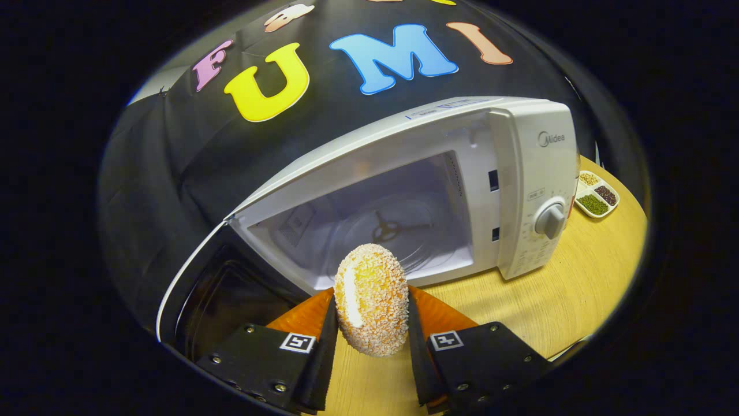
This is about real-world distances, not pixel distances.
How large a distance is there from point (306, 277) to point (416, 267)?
0.17 m

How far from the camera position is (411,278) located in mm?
235

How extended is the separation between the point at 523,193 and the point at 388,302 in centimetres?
14.2

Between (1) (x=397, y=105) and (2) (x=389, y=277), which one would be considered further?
(1) (x=397, y=105)

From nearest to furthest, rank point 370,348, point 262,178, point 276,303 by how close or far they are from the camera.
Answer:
point 370,348 → point 276,303 → point 262,178

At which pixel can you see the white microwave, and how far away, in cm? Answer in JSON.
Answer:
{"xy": [519, 190], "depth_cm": 11.6}

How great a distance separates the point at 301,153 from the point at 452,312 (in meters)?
0.60

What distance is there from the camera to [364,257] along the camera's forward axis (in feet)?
0.40

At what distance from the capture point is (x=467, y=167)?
136 mm

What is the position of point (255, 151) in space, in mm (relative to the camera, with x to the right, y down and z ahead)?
(-414, -249, 534)

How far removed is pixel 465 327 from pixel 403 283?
0.188 ft

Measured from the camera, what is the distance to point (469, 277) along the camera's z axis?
0.772 feet

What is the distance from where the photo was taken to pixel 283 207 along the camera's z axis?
175 millimetres

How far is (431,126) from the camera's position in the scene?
0.12m

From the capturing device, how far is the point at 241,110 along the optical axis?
0.42 metres

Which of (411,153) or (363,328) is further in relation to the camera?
(411,153)

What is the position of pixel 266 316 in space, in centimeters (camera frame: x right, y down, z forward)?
(-14.4, 16.3, 18.5)

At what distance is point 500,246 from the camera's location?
185 millimetres
